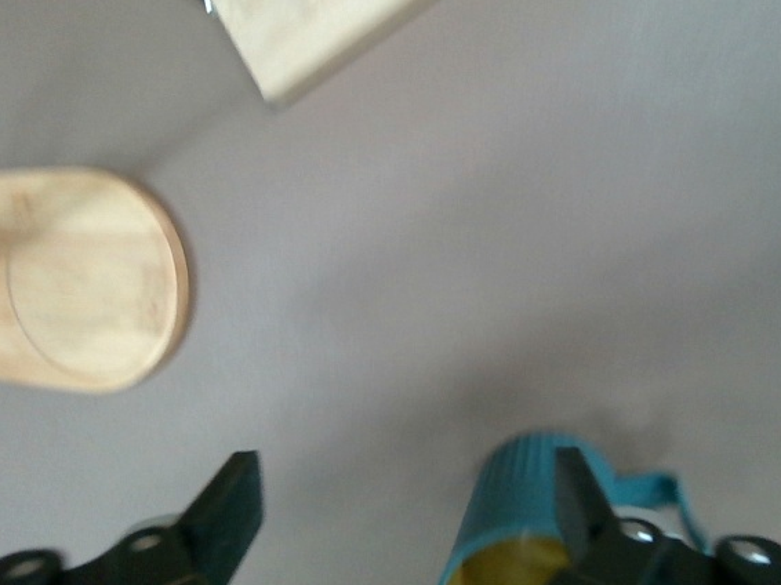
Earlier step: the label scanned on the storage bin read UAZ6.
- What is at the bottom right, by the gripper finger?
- It looks like a bottle with a ribbed blue cap and something yellow below it.
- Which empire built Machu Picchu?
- Machu Picchu was built by the Inca Empire.
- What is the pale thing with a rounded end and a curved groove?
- Possibly a wooden board or tray
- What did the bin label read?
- UAZ6
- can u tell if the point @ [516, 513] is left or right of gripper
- Right
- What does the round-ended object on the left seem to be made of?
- Light-coloured wood
